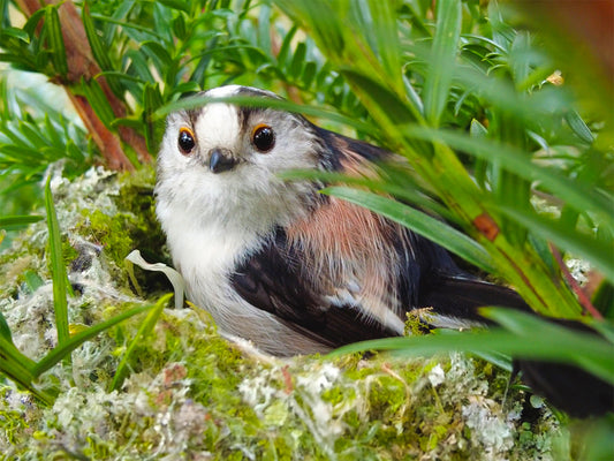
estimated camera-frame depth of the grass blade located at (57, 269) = 13.5 cm
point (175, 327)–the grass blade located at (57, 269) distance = 2.0 cm
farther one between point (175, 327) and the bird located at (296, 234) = The bird located at (296, 234)
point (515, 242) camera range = 10.7 cm
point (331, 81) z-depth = 20.7 cm
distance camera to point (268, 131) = 18.5 cm
